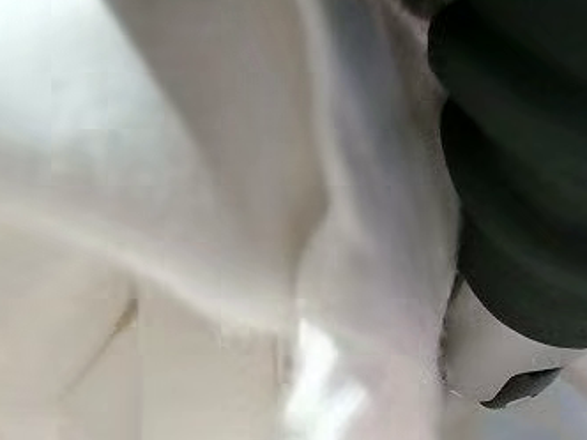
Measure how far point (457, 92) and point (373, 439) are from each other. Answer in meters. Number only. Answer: 0.053
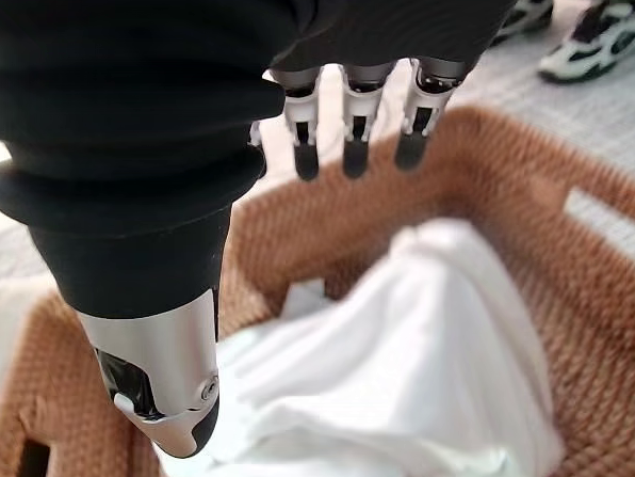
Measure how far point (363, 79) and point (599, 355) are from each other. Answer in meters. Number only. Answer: 0.211
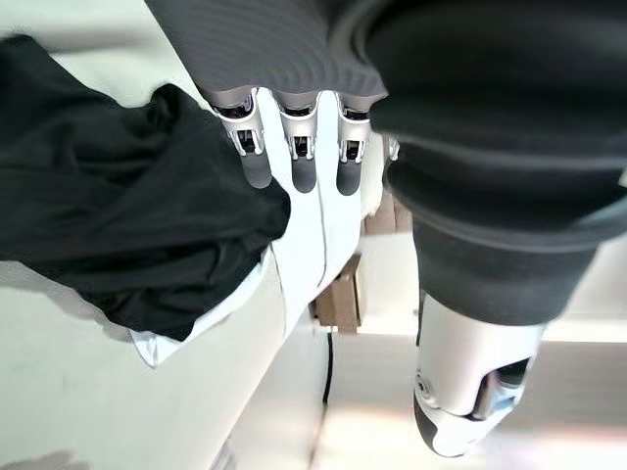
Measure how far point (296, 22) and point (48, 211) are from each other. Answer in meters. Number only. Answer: 0.239
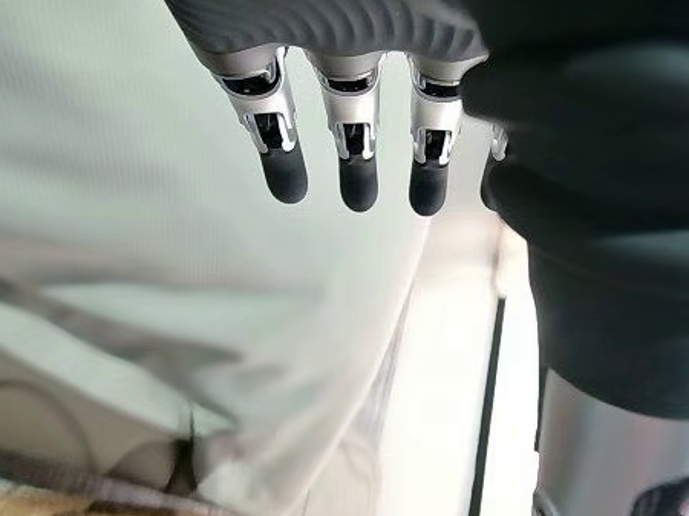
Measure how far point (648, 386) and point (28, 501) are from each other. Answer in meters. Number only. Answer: 0.508
